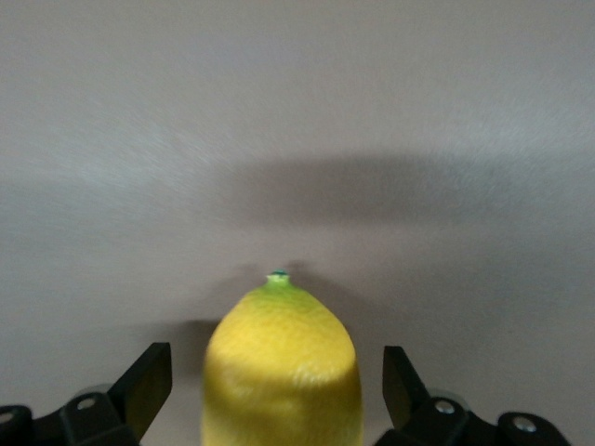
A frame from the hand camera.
Euclidean distance, fingertips → the lemon? -> 46 millimetres
